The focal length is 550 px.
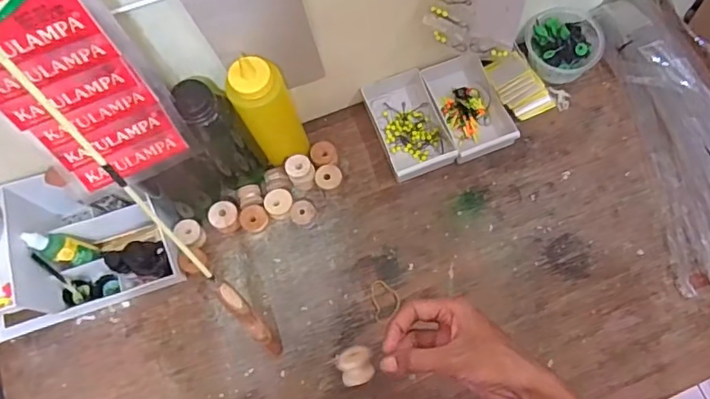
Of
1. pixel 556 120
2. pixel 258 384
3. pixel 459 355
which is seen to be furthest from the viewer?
pixel 556 120

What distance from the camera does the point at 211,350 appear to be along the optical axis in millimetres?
667

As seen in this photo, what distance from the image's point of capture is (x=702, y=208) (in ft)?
2.061

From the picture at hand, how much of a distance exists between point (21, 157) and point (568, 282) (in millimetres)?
649

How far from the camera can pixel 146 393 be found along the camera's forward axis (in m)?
0.645

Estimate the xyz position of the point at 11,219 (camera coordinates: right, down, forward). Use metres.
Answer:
(-0.376, 0.022, 0.652)

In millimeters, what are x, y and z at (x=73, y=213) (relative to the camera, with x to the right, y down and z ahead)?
(-352, 18, 736)

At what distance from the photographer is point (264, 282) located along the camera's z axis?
2.249 feet

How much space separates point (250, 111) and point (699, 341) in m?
0.582

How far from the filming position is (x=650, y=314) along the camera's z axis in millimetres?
620

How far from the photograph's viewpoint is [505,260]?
0.659m

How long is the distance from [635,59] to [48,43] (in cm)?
66.1

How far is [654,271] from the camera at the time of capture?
0.634 m

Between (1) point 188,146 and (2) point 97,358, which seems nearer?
(1) point 188,146

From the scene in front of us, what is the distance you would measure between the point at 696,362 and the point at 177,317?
0.619 m

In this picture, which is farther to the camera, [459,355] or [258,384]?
[258,384]

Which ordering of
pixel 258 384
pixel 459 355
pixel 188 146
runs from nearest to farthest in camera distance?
pixel 459 355
pixel 188 146
pixel 258 384

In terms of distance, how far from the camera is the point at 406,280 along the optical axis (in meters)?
0.664

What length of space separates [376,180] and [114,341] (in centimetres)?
36.8

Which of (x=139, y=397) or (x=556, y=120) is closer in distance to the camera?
(x=139, y=397)

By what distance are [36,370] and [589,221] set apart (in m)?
0.689

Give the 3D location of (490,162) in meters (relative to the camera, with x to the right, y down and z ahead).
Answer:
(0.181, -0.049, 0.709)

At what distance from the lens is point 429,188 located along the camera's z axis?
70.6 centimetres
